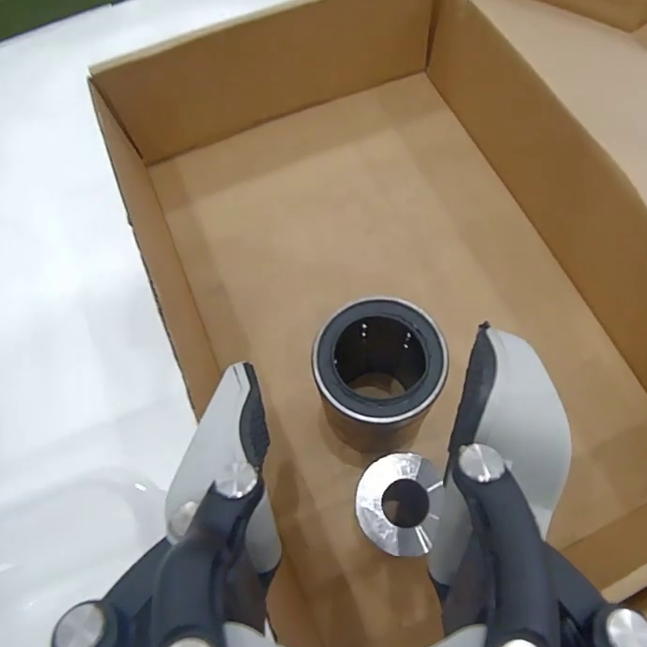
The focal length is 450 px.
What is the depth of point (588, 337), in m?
0.24
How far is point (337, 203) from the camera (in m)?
0.27
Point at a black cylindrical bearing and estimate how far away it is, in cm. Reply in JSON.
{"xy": [379, 357], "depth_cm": 19.9}
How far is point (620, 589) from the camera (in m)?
0.14
